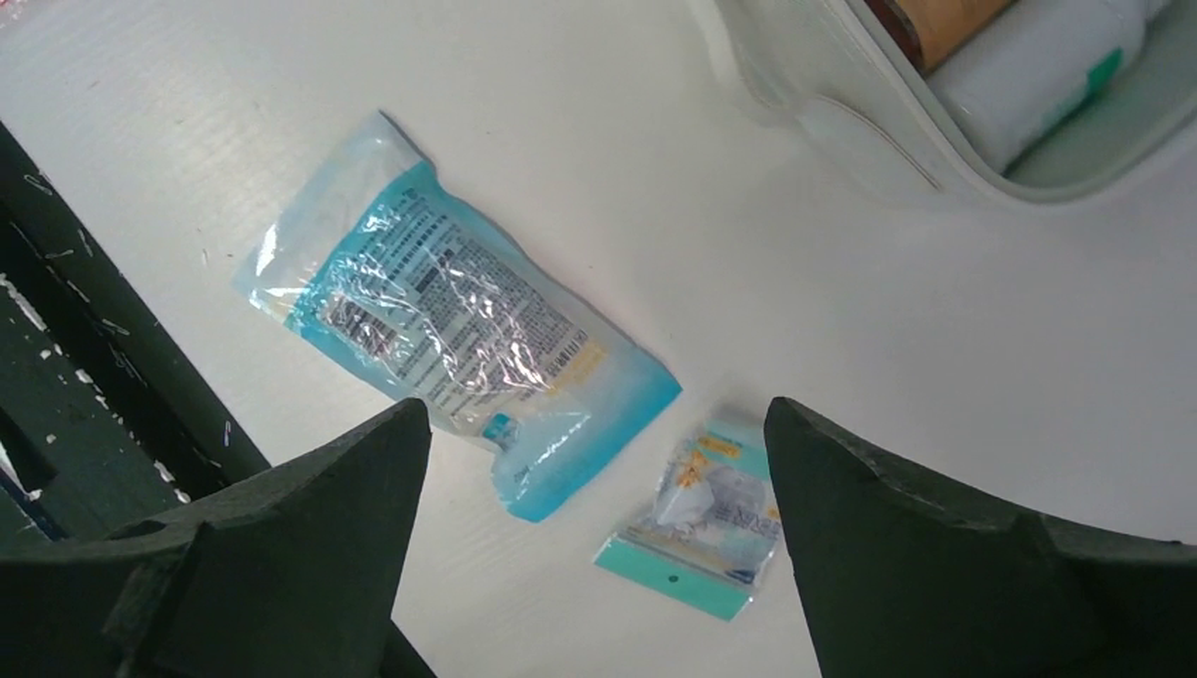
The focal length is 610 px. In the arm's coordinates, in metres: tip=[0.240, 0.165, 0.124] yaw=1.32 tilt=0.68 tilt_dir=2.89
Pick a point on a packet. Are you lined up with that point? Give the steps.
Packet: pixel (384, 269)
Where the gripper would land if it went straight down: (596, 324)
Offset right in the picture: about -0.085 m
Offset up in the picture: about 0.025 m
Picture right, in the arm's axes = (cos(yaw), sin(yaw)) = (cos(1.32), sin(1.32)) = (0.248, 0.969)
Picture up, in the arm's axes = (-sin(yaw), cos(yaw)) = (-0.969, 0.248)
Move = offset right * picture right + offset up * picture up = -0.085 * (0.248, 0.969) + 0.025 * (-0.969, 0.248) = (-0.045, -0.076) m
New position = tip + move = (0.240, 0.165) + (-0.045, -0.076) = (0.195, 0.089) m
Length of the move = sqrt((-0.045)^2 + (-0.076)^2) = 0.088 m
Lined up (within 0.02 m)? 0.088 >= 0.02, so no
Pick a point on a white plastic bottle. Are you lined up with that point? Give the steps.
White plastic bottle: pixel (1057, 45)
Where the gripper would land if it went straight down: (596, 324)
Offset right in the picture: about 0.155 m
Offset up in the picture: about 0.103 m
Picture right, in the arm's axes = (cos(yaw), sin(yaw)) = (cos(1.32), sin(1.32)) = (0.248, 0.969)
Picture up, in the arm's axes = (-sin(yaw), cos(yaw)) = (-0.969, 0.248)
Move = offset right * picture right + offset up * picture up = 0.155 * (0.248, 0.969) + 0.103 * (-0.969, 0.248) = (-0.061, 0.176) m
New position = tip + move = (0.240, 0.165) + (-0.061, 0.176) = (0.179, 0.341) m
Length of the move = sqrt((-0.061)^2 + 0.176^2) = 0.186 m
Lined up (within 0.02 m)? 0.186 >= 0.02, so no
